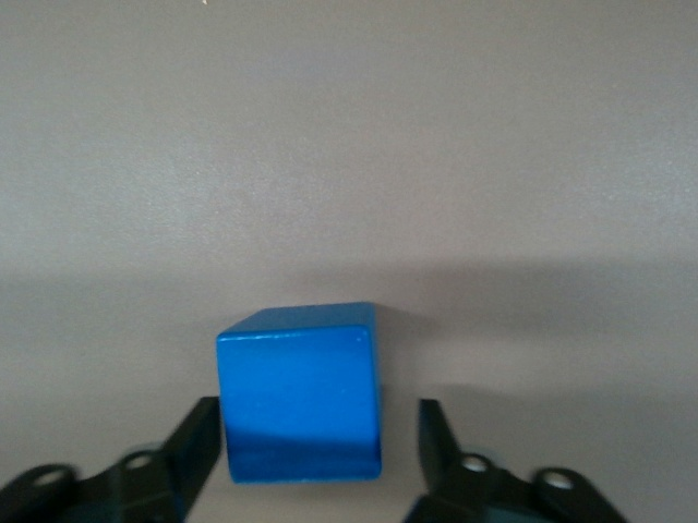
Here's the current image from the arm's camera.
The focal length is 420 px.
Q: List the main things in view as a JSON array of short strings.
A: ["blue cube", "two black gripper fingers", "plain grey surface"]
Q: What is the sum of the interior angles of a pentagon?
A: 540 degrees
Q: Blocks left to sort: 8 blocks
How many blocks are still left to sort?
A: 8 blocks
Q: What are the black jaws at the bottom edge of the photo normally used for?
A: They are normally used to grip and hold objects.
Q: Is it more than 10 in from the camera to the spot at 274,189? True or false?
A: false
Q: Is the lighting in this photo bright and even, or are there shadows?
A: The lighting is fairly dim and uneven, with soft shadows across the lower half of the surface.
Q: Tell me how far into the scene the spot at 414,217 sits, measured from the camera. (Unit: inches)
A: roughly 6.7 in
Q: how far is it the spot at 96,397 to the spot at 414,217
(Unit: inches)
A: roughly 6.3 in
